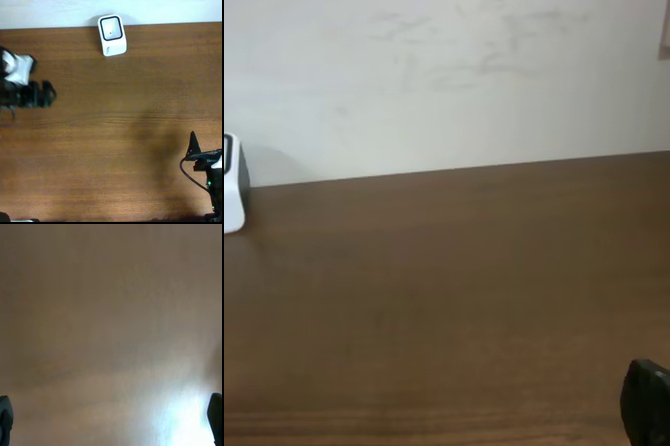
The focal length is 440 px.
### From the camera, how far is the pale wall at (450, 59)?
About 564mm

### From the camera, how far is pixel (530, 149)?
About 637mm

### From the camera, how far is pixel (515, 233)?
About 475mm

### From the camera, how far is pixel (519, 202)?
About 537mm

